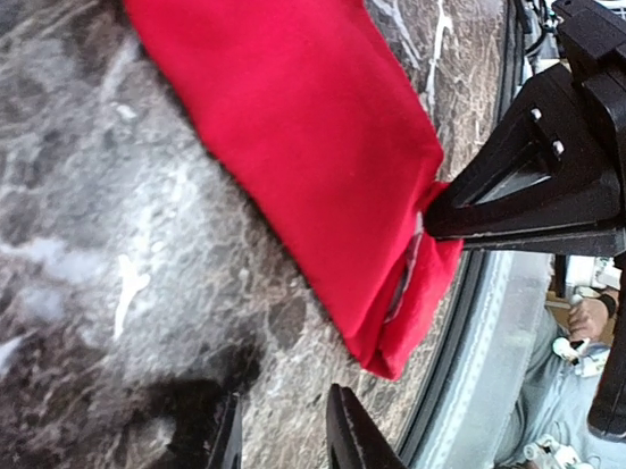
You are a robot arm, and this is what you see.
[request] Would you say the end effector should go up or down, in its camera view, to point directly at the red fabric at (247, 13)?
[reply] up
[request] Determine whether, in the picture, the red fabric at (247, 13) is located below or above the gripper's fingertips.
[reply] above
